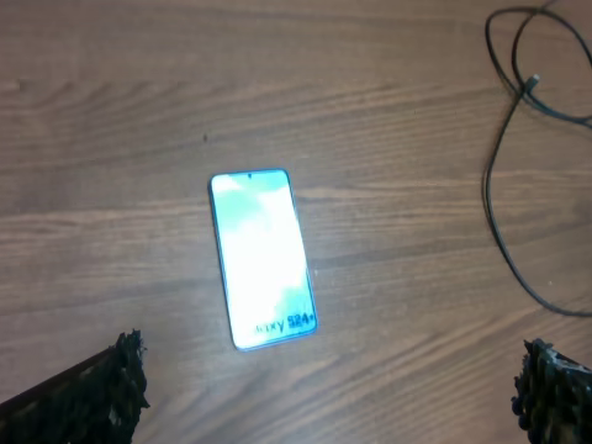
the phone at pixel [274, 316] offset left or right (cm; use signs: + is right) ... -5
the phone at pixel [274, 316] z distance from camera (cm) ... 35
